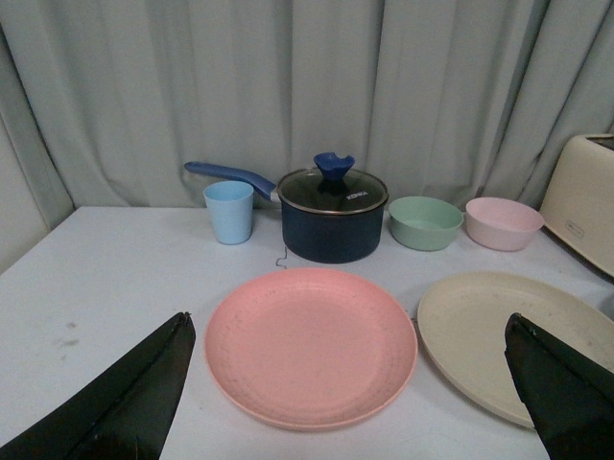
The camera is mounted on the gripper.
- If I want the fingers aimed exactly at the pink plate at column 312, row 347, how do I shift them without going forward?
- left by 0.2cm / down by 25.5cm
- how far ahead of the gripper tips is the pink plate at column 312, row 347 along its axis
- ~23.3cm
